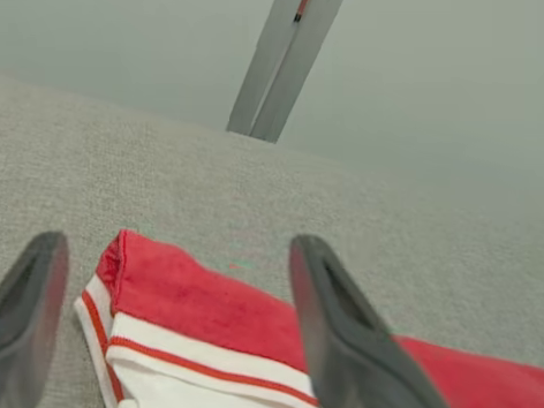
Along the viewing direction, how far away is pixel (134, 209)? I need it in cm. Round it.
30

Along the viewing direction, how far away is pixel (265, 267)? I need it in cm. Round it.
30

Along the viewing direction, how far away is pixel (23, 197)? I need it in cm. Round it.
27

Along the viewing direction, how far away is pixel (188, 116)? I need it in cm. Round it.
75

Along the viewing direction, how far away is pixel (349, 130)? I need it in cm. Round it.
81

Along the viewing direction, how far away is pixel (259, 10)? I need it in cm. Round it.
70

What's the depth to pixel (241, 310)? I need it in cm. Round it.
23

